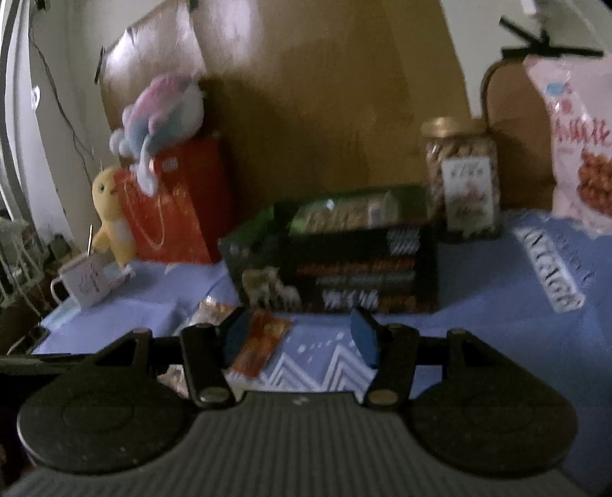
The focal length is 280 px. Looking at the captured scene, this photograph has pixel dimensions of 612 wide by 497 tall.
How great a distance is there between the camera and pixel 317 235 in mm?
226

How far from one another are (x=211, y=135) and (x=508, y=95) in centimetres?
49.8

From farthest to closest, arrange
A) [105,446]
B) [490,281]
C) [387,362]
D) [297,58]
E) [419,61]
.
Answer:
[297,58]
[419,61]
[490,281]
[387,362]
[105,446]

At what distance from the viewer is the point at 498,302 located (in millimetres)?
196

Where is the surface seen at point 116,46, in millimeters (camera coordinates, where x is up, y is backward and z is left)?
(470, -447, 431)

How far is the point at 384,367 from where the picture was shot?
6.7 centimetres

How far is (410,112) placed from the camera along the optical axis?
0.358 meters

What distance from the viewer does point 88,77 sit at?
1.682 feet

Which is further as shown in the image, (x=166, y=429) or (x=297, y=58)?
(x=297, y=58)

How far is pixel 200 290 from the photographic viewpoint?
1.171 feet

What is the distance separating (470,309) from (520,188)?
25.6 centimetres

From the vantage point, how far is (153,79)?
46.3 centimetres

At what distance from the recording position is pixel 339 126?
403 millimetres

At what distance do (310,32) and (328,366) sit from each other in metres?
0.431

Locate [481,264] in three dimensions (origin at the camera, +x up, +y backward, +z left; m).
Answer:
(-0.021, -0.252, -0.190)

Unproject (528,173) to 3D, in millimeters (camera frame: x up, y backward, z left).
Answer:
(103, -305, -335)

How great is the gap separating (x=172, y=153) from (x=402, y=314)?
0.377 metres

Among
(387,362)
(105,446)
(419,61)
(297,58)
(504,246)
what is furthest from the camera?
(297,58)

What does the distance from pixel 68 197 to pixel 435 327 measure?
845 millimetres

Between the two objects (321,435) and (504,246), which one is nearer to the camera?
(321,435)

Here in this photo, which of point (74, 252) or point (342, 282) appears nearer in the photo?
point (342, 282)

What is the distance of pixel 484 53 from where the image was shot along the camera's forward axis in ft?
0.889

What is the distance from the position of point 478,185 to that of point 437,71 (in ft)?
0.585
